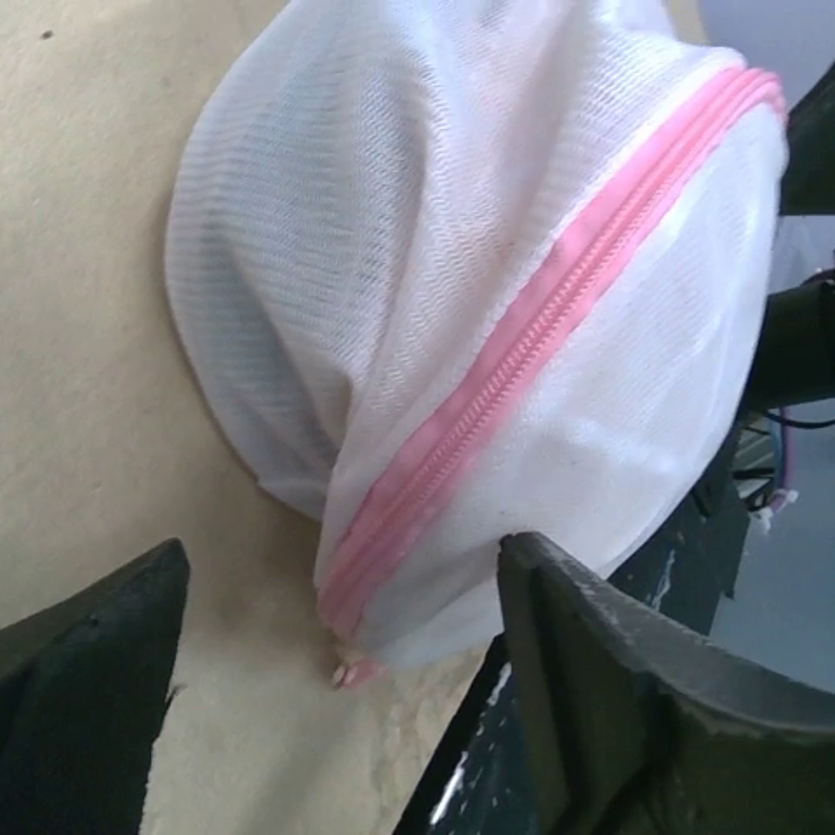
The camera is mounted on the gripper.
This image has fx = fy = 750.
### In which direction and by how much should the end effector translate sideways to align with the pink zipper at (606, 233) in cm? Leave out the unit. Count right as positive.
4.0

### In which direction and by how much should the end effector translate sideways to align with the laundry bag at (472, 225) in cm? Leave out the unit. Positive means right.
2.1

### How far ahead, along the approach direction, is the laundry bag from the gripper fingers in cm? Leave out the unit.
2.5

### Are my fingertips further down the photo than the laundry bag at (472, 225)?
yes

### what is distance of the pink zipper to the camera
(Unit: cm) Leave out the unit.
11.2

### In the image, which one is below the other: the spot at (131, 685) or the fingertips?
the spot at (131, 685)

